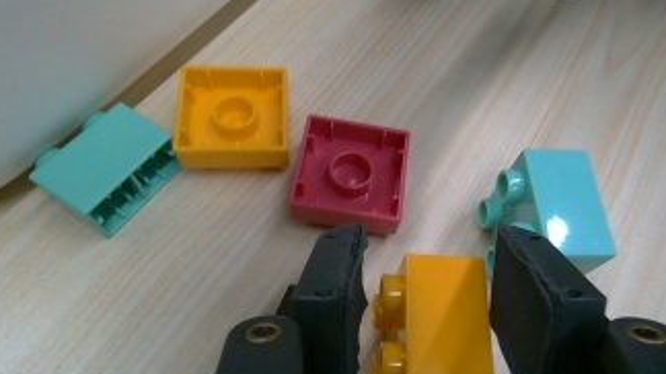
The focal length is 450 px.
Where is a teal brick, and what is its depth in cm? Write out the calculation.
Location: (103, 173)
Endpoints: (67, 206), (151, 122)
Size in pixels = √((151 − 67)² + (206 − 122)²) = 119 px
Real size ≈ 3.1 cm
Distance from the camera = focal length × real size / size in pixels = 450 × 3.1 / 119 = 11.7 cm
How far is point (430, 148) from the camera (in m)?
0.154
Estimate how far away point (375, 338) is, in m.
0.114
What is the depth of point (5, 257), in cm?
11.9
